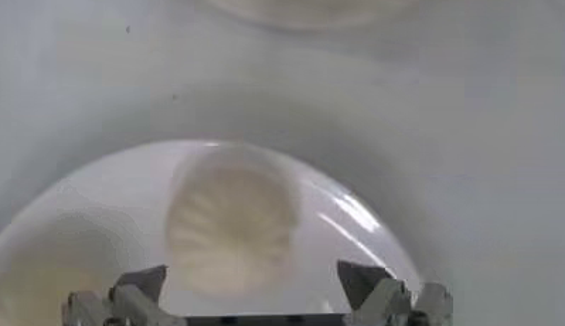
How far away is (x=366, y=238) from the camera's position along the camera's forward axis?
1.047 feet

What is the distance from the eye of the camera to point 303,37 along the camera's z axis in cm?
35.4

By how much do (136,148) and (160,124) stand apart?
3.9 centimetres

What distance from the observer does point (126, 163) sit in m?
0.289

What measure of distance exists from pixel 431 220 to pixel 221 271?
160 millimetres

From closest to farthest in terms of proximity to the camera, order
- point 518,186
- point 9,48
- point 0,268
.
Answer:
1. point 0,268
2. point 9,48
3. point 518,186

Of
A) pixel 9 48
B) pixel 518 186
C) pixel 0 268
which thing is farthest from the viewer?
pixel 518 186

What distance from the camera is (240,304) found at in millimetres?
308

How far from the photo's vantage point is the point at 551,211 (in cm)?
36.5

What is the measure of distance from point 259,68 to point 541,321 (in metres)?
0.274

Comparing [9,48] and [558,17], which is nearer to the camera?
[9,48]

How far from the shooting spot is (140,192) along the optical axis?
0.295 meters

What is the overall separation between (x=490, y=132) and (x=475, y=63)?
5.5 centimetres

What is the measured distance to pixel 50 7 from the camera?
0.322 meters

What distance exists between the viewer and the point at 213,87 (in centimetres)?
33.5

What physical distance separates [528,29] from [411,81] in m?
0.110

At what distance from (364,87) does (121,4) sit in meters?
0.189

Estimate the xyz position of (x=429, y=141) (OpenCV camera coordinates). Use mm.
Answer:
(108, -16, 358)

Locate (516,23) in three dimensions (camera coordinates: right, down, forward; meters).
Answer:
(0.184, -0.110, 0.388)

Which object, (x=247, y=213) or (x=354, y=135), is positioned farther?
(x=354, y=135)

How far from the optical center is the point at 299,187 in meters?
0.313

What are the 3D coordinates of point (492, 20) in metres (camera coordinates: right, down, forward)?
(0.164, -0.112, 0.384)

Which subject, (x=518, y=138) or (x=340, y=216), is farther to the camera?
(x=518, y=138)
